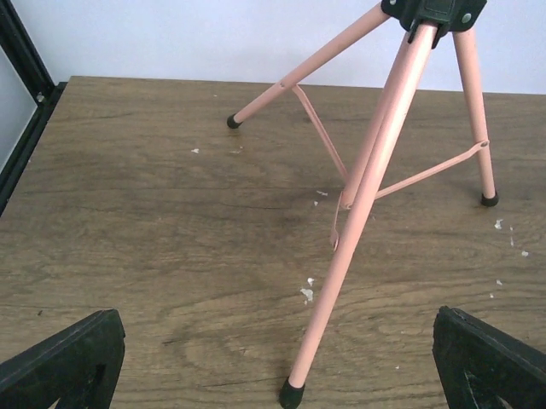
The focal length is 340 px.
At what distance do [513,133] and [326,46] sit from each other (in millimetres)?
434

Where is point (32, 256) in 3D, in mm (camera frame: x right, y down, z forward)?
(-263, 53, 357)

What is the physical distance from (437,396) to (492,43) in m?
0.534

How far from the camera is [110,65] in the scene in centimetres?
53.3

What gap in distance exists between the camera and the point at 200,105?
52.1cm

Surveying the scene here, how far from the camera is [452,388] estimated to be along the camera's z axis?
0.085 metres

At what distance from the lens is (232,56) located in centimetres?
53.2

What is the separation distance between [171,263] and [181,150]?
0.566 feet

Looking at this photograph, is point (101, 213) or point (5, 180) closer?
point (101, 213)

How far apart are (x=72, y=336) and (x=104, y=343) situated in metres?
0.013

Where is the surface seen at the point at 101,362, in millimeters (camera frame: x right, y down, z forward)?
(-44, 39, 84)

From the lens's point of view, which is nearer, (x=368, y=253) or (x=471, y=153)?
(x=471, y=153)

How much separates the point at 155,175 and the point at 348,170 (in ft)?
0.853

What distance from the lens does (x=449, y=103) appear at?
579 millimetres

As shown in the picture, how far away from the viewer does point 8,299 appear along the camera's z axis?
32.9 centimetres

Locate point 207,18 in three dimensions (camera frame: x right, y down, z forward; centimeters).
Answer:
(-10.0, -27.5, 48.1)

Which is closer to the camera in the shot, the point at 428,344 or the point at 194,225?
the point at 428,344

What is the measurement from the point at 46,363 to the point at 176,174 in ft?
1.283

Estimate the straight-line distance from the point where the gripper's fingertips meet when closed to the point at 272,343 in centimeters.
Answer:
25.1

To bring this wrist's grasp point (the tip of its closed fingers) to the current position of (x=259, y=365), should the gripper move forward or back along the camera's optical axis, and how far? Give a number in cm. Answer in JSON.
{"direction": "forward", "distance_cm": 21.9}

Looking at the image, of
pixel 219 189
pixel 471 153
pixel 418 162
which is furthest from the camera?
pixel 418 162

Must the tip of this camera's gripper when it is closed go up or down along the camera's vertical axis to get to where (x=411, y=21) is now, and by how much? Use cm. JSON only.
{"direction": "up", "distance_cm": 15.0}

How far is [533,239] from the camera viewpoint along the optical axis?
1.393 feet

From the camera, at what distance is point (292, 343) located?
0.328 m

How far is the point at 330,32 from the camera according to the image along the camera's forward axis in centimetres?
50.7

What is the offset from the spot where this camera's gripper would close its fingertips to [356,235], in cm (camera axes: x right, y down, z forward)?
(5.7, -1.4, 14.5)

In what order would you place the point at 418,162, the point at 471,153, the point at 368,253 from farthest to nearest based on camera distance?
the point at 418,162 → the point at 368,253 → the point at 471,153
